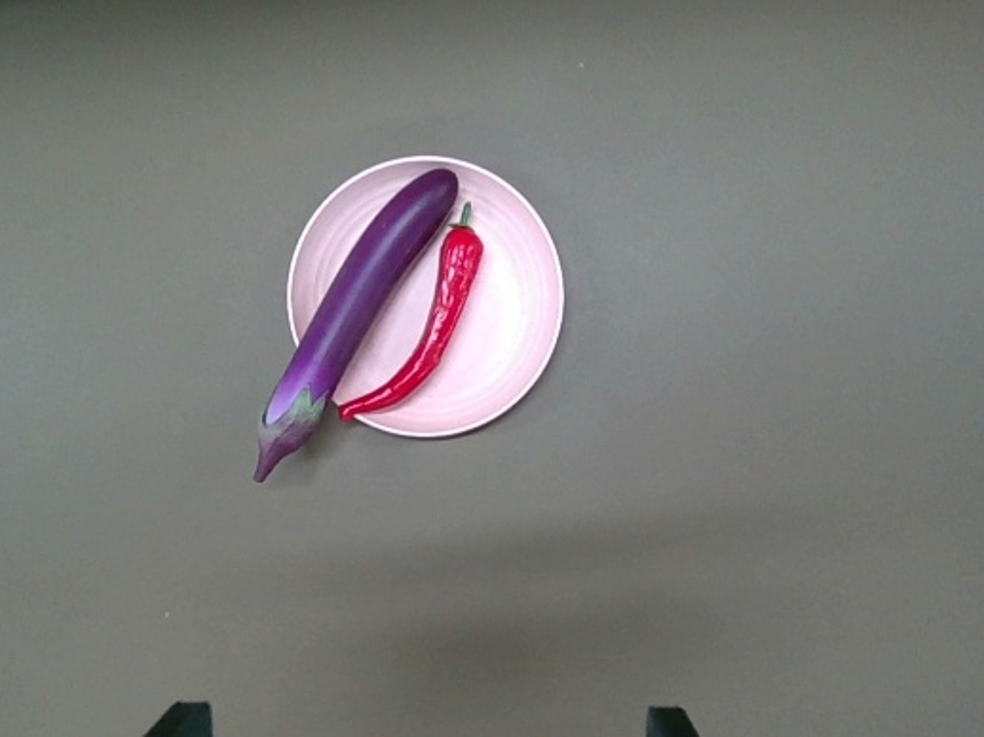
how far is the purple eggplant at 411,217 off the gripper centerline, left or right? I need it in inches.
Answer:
Close to 1.4 in to the left.
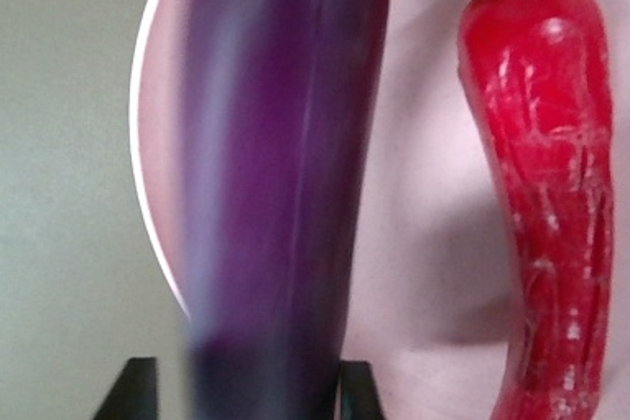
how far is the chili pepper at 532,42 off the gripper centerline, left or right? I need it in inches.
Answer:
Close to 2.2 in to the right.
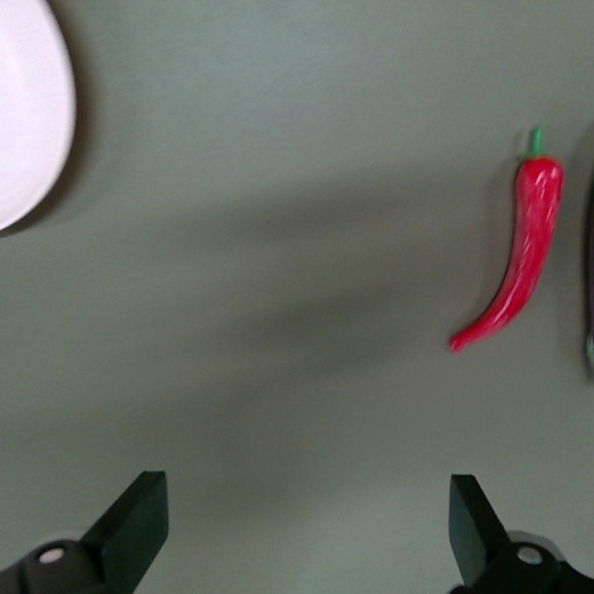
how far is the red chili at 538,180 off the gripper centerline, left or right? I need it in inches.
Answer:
Close to 5.7 in to the right.
